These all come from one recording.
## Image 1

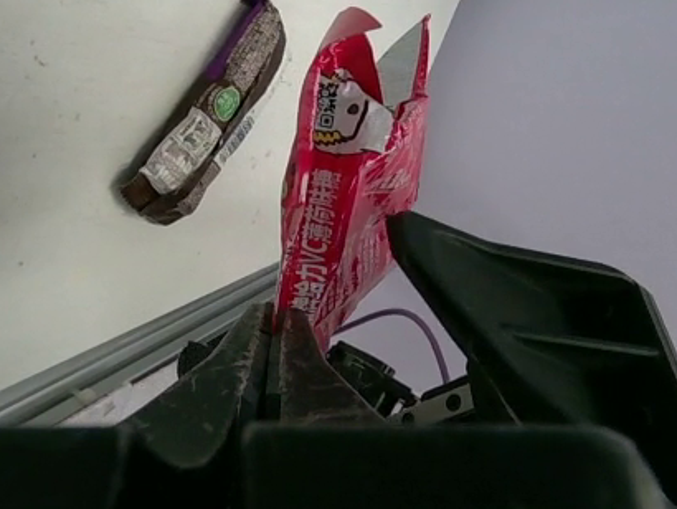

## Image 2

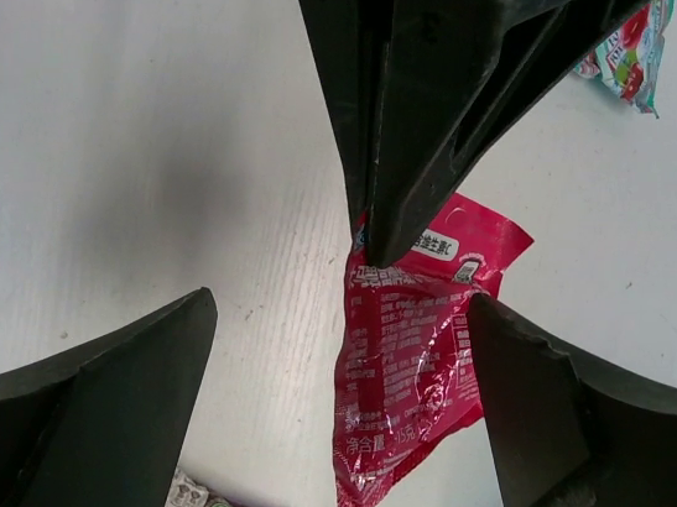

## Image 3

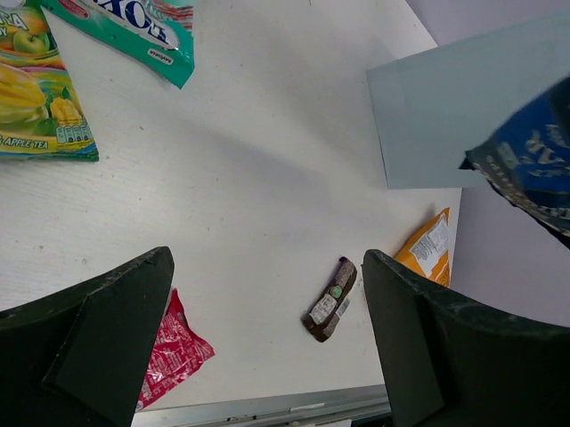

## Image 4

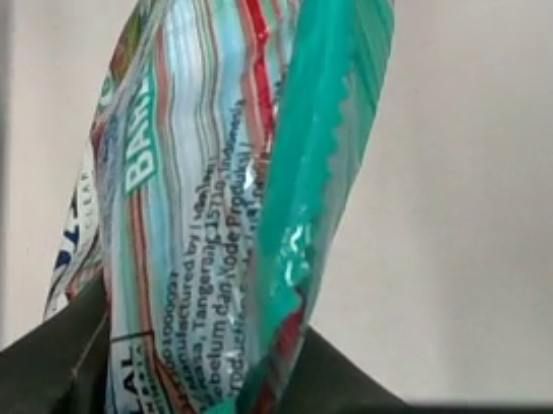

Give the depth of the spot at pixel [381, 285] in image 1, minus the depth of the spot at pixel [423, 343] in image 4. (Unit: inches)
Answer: 18.5
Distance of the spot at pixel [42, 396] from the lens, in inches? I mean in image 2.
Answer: 2.9
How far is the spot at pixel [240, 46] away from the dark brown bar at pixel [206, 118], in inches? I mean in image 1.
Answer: 1.5
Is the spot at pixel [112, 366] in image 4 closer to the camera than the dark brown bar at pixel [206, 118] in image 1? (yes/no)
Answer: yes
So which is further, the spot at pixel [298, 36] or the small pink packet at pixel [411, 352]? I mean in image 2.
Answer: spot at pixel [298, 36]
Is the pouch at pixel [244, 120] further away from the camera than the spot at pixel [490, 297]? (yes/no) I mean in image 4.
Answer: no
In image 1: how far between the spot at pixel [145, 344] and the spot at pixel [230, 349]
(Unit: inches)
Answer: 12.5
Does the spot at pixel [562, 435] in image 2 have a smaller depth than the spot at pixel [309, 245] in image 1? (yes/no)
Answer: yes
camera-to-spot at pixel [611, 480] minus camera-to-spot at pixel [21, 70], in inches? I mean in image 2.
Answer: -5.4
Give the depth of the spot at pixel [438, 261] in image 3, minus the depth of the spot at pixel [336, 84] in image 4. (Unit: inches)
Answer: 23.2
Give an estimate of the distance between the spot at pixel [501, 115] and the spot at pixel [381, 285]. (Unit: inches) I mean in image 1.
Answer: 10.2
